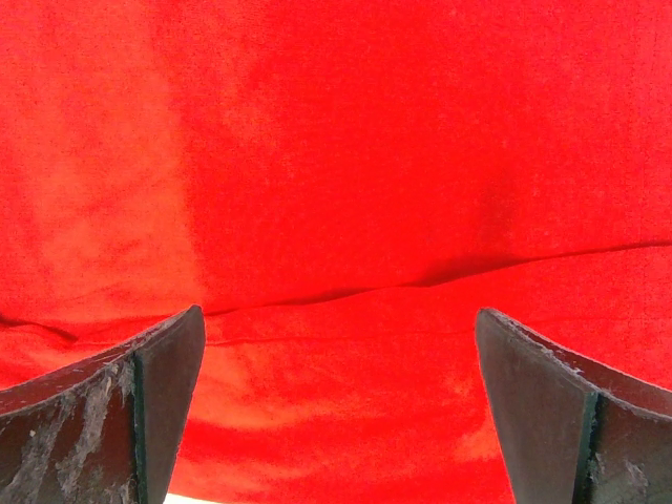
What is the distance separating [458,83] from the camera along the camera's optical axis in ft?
0.586

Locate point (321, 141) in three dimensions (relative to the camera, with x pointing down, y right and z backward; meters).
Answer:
(-0.049, -0.006, -0.200)

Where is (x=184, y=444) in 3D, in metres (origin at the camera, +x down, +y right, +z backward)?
(0.110, -0.087, -0.260)

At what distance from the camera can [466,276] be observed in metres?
0.194

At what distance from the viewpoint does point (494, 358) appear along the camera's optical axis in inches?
5.12

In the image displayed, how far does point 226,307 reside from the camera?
0.236 meters

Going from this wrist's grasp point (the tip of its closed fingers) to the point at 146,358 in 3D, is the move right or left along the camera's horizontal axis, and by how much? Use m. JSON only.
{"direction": "left", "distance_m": 0.045}

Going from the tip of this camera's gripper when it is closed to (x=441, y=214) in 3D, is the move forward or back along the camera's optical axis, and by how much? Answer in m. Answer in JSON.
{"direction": "forward", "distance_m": 0.043}

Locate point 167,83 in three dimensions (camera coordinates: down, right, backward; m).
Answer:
(-0.079, -0.079, -0.216)

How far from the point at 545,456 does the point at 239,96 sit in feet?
0.599

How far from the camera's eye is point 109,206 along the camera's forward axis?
0.241 m

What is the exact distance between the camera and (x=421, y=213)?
19.5cm

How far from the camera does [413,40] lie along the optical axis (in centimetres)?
18.0

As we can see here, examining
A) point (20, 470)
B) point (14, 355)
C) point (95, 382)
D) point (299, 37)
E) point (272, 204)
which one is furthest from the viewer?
point (14, 355)

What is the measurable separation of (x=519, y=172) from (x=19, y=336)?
29.0cm

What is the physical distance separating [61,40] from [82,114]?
3.6 cm

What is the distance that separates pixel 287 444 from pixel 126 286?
122 millimetres

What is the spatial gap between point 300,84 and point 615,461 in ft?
0.577

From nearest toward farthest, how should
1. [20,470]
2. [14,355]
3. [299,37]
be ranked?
1. [20,470]
2. [299,37]
3. [14,355]

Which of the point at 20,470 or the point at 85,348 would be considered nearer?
the point at 20,470

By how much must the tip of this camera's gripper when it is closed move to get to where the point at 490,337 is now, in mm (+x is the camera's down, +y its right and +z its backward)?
(4, 45, 16)

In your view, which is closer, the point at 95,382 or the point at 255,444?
the point at 95,382

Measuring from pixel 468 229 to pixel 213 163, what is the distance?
0.400 feet

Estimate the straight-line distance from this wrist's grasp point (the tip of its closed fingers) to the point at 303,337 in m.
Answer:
0.079

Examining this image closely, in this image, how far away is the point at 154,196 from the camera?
232 millimetres

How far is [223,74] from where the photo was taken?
0.678 feet

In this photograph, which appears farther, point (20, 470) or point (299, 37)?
point (299, 37)
